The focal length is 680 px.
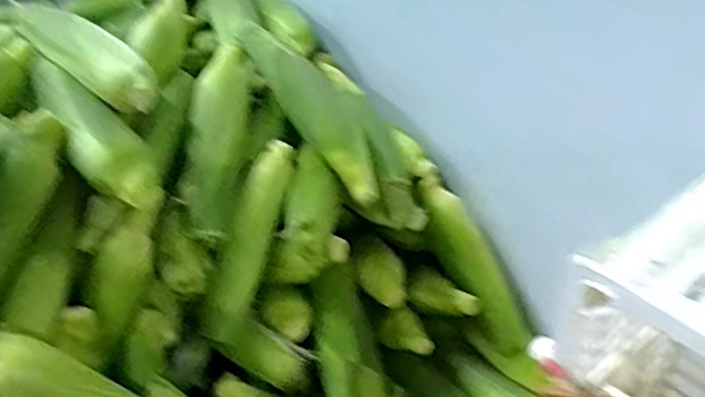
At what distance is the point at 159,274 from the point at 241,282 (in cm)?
7.8

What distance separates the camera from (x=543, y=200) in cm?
170.6

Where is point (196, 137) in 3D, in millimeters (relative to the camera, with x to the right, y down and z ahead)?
(-157, -62, 686)

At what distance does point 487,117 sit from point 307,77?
165.6 centimetres

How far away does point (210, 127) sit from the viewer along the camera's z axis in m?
0.69

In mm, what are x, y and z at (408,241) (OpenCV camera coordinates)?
(69, 52, 838)

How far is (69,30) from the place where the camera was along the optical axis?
63.4 cm

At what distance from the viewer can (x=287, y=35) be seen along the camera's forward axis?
83.5 cm

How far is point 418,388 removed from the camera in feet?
2.56

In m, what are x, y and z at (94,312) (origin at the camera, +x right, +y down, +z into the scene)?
(-0.236, 0.105, 0.625)

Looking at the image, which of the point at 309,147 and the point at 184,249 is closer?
the point at 184,249

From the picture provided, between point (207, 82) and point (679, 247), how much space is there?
51.3 cm

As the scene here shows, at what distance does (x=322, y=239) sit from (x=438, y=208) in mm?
163

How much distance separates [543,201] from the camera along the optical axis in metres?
1.71

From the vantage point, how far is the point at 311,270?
0.71 meters

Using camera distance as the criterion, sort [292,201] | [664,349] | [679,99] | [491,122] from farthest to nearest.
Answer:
[491,122] → [679,99] → [292,201] → [664,349]

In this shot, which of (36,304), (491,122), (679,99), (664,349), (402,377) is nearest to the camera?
(664,349)

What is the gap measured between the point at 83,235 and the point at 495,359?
0.46m

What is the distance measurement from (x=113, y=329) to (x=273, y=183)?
0.21 metres

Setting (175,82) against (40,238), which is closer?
(40,238)

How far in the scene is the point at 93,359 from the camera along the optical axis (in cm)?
62.6

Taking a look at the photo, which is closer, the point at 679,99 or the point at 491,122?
the point at 679,99

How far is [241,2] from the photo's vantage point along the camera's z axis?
855 mm
